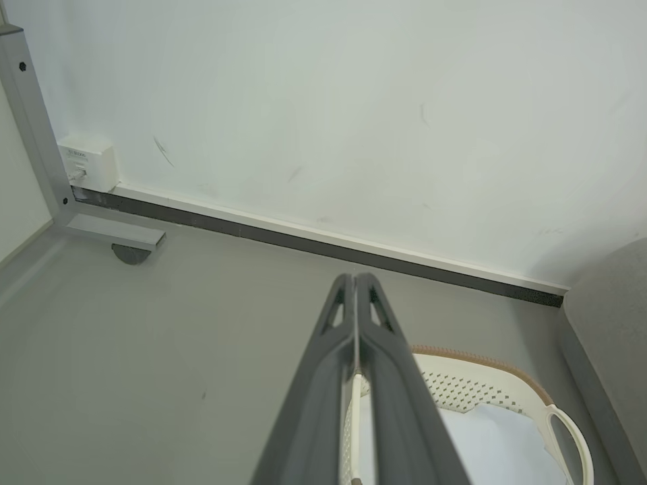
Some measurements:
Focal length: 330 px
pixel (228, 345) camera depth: 56.9 centimetres.
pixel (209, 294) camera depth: 64.3 centimetres.
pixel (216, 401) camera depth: 49.3 centimetres.
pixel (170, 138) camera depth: 66.0 centimetres.
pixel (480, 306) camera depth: 75.9 centimetres.
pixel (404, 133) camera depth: 59.9 centimetres.
